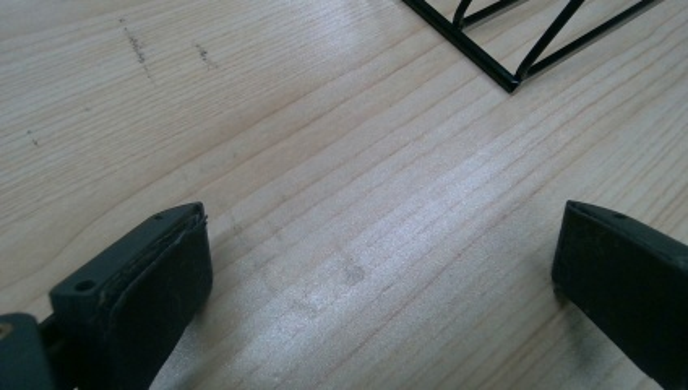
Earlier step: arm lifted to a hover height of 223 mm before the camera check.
Input: Any idea how far the rack at [510, 83] is from the spot at [575, 195]?
Output: The spot at [575, 195] lies at a distance from the rack at [510, 83] of about 4.7 centimeters.
Input: Work out which of the spot at [140, 244] and the rack at [510, 83] is closer to the camera.
Output: Checking the spot at [140, 244] against the rack at [510, 83], the one with less depth is the spot at [140, 244].
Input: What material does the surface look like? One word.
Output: Wood
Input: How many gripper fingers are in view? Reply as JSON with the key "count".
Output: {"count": 2}
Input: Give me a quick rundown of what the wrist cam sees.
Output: Two dark gripper fingers come in from the lower left and right, open with nothing between them. Below is a light wood-grain surface with a few dark scuffs toward the upper left. Part of a black wire frame shows at the top right.
Input: Please tell me the depth of the spot at [346, 319] as seen from the camera.
Output: The range from the camera to the spot at [346, 319] is 9.7 centimeters.
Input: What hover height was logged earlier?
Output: 223 mm
